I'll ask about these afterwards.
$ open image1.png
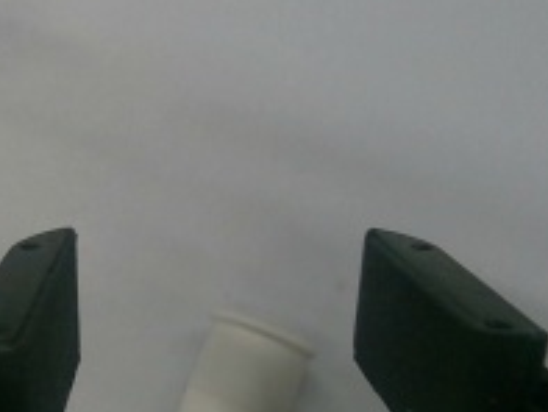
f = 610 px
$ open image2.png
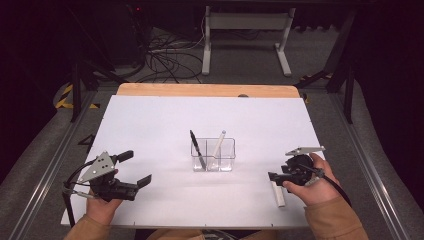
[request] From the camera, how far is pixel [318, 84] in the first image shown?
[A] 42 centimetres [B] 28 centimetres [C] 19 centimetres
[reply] C
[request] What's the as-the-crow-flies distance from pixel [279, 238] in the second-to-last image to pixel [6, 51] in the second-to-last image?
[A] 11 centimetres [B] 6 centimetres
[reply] A
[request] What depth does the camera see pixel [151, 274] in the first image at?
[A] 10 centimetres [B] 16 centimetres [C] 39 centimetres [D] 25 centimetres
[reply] B
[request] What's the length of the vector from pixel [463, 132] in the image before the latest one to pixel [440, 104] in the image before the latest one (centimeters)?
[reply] 1 centimetre.
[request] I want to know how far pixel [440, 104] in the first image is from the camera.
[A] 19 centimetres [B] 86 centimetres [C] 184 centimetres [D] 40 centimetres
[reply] A
